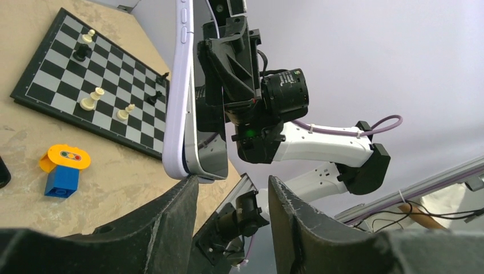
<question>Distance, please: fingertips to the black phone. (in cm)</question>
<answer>About 37.4 cm.</answer>
